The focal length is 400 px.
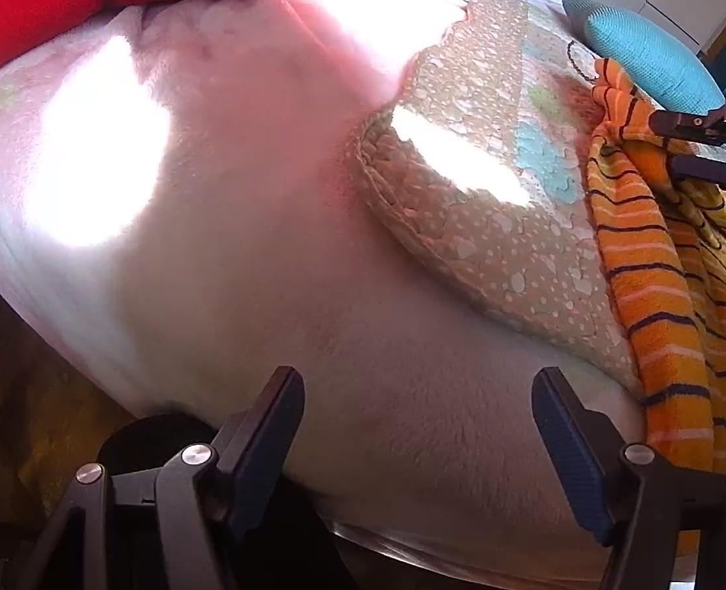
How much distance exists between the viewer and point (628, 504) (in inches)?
2.29

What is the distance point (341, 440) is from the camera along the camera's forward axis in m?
0.157

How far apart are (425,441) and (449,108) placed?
0.217m

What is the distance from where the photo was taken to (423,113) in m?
0.238

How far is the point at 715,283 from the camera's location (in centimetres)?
24.4

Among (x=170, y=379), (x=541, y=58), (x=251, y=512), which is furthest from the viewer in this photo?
(x=541, y=58)

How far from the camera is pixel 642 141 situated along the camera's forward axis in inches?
10.05

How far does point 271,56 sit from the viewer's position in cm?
23.5

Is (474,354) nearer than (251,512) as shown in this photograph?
No

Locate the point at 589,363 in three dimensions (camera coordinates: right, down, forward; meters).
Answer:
(0.105, 0.034, 0.166)

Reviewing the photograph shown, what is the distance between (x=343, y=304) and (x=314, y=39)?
8.67 inches

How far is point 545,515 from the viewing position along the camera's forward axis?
145mm

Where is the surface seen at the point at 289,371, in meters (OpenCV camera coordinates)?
(-0.021, 0.022, 0.112)

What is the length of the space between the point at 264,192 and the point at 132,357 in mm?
104

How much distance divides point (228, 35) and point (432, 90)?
0.159 meters

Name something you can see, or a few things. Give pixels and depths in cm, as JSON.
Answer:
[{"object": "pale pink blanket", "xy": [193, 194], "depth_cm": 16.2}, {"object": "sweater", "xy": [684, 325], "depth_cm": 15.8}, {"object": "raised sleeve", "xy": [625, 135], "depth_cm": 26.3}]

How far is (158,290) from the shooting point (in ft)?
0.496

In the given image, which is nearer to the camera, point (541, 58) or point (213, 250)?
point (213, 250)
